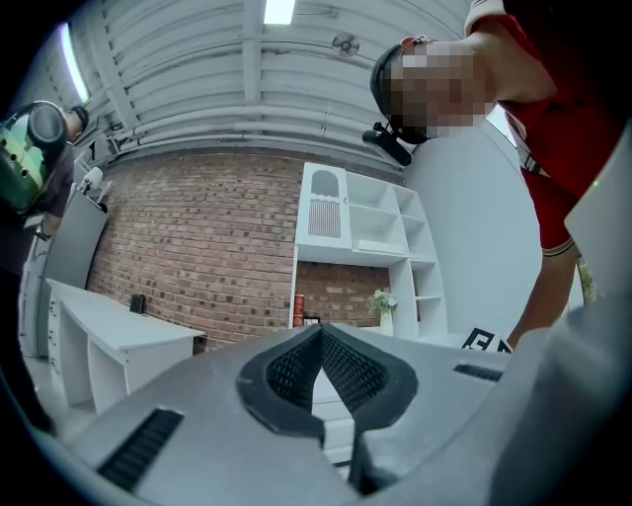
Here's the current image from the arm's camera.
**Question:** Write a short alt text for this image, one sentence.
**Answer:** Fisheye gripper-camera view of a room with white furniture, with a person in a red top leaning in at the right.

**Question:** Tell me how far into the scene the brick wall at x=198, y=248 sits, measured from the camera. In mm, please. Format: JSON
**Answer:** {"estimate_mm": 935}

**Question:** i need the depth for the surface at x=275, y=300
In mm, please. Format: JSON
**Answer:** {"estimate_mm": 930}

**Question:** Could you estimate how far the surface at x=262, y=187 is from the camera in mm? Format: JSON
**Answer:** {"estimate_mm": 1231}

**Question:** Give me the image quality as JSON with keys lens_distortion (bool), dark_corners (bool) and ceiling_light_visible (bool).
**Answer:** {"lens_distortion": true, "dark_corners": true, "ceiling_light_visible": true}

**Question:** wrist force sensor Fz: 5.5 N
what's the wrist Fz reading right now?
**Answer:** 5.5 N

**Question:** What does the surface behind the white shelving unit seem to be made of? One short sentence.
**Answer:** It looks like brick, in reddish-brown tones.

**Question:** Looking at this photo, what's the depth of the surface at x=181, y=262 in mm? Format: JSON
**Answer:** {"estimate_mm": 869}

